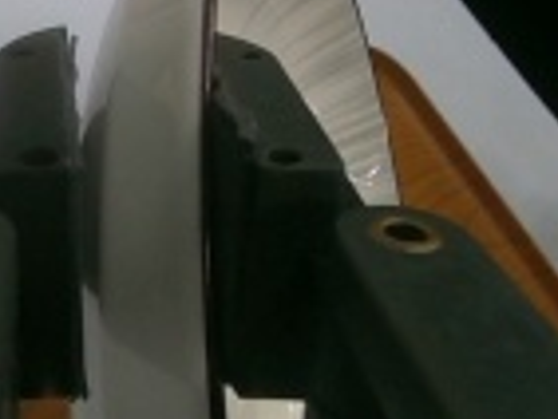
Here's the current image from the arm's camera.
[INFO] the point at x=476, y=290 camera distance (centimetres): 7.6
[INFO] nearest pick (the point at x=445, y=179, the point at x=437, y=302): point at x=437, y=302
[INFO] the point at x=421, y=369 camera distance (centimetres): 6.6
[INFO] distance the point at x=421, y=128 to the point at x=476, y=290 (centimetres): 44.9
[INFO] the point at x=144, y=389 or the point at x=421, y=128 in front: point at x=144, y=389
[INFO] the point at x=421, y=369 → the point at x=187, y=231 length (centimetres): 3.1
